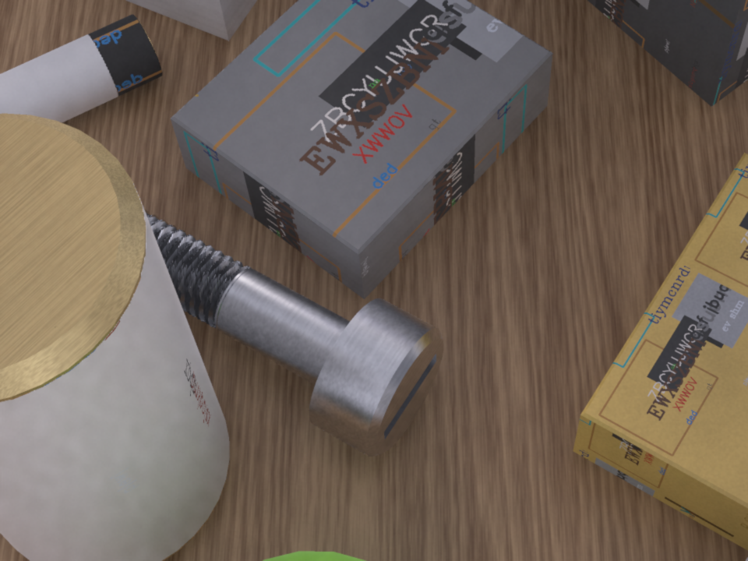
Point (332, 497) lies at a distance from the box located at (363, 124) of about 4.1 inches.
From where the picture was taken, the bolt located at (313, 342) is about 13.9 inches away.
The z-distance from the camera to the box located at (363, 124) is 15.2 inches.
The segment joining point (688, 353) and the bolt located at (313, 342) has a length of 3.8 inches.
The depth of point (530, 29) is 17.1 inches.
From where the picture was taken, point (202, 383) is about 12.9 inches away.
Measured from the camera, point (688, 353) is 13.7 inches away.
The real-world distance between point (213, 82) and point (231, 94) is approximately 0.3 inches.
